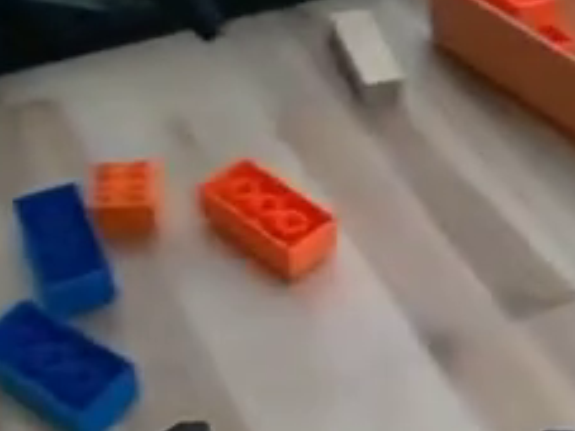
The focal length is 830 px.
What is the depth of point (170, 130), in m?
0.461
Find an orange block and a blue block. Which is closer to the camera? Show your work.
Orange block: pixel (259, 211), depth: about 39.0 cm
Blue block: pixel (69, 379), depth: about 33.0 cm
Compare the depths: 33.0 < 39.0
Closer to the camera: blue block
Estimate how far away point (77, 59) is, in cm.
50.6
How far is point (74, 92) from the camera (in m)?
0.483
